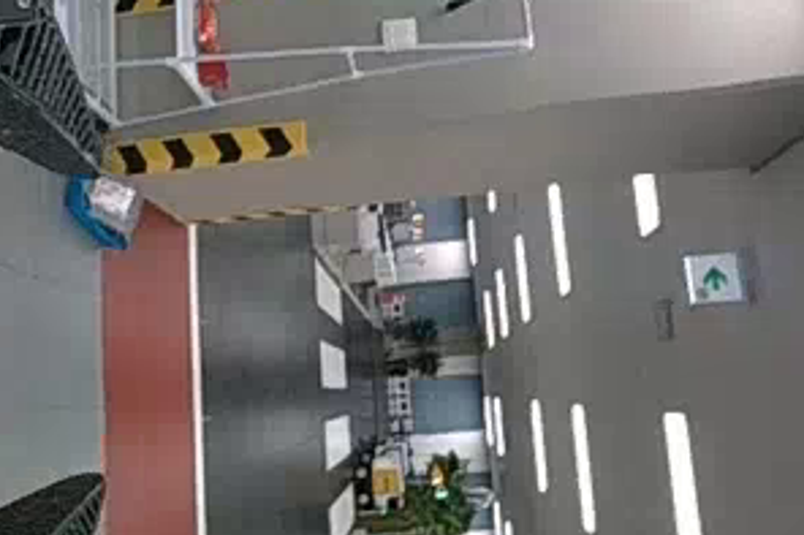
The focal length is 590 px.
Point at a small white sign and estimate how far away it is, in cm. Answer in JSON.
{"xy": [715, 272], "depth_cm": 271.4}
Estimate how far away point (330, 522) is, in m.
6.540
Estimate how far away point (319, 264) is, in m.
7.232
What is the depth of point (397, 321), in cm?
1473.3
